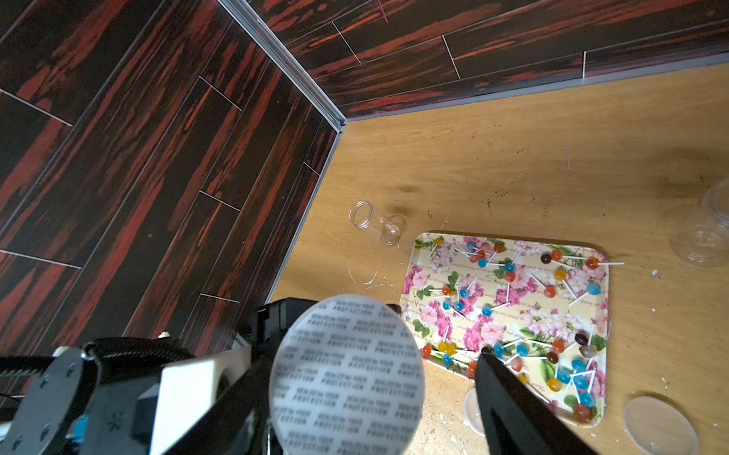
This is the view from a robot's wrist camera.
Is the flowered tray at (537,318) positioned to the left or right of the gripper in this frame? right
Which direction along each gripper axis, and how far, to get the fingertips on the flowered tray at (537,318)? right 24.3 cm, down 19.1 cm and forward 21.5 cm
